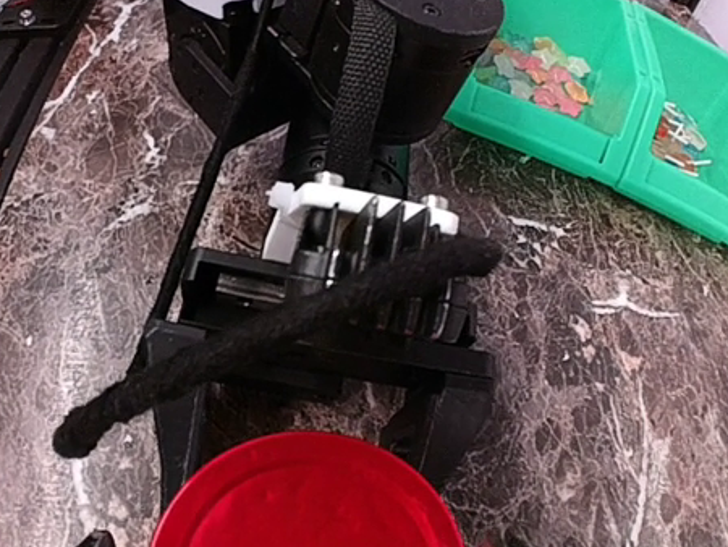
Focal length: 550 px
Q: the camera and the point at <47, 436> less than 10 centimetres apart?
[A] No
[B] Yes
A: A
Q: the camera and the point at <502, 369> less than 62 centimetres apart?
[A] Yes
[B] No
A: A
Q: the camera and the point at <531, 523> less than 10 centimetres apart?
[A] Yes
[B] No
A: B
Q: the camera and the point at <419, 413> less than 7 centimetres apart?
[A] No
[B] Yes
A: A
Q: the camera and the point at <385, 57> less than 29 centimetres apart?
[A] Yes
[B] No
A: A
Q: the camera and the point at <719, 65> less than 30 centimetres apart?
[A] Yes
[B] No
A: B
